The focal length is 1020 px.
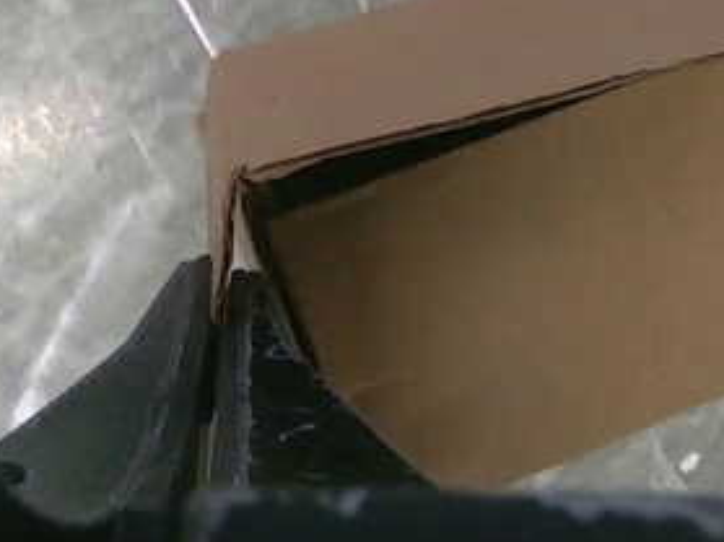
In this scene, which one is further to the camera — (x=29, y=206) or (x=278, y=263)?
(x=29, y=206)

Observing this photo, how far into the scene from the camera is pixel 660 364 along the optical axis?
6.95 inches

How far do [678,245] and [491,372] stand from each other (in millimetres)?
37

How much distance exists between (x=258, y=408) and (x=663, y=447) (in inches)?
12.52

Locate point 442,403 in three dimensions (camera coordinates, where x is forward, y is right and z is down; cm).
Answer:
(16.9, 1.3, 2.1)

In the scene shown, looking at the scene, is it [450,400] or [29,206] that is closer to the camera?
[450,400]

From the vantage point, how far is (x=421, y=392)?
16.8 cm

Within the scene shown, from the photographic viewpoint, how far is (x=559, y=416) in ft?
0.571

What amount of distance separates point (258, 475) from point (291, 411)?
1.5 centimetres

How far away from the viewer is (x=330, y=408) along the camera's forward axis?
3.66 inches

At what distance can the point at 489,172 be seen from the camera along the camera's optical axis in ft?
0.531

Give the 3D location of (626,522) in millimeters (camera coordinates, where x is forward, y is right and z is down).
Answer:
(35, 8, 8)

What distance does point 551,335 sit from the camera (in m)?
0.170

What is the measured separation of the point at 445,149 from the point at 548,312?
1.27 inches

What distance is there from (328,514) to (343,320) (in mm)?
128

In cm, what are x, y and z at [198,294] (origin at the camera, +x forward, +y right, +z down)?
(12.7, -2.0, 0.3)

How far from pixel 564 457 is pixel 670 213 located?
0.044m

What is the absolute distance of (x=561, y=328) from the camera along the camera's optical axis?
6.72 inches

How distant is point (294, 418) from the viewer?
0.294 ft

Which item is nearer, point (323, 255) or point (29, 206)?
point (323, 255)

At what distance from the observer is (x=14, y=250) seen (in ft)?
1.094
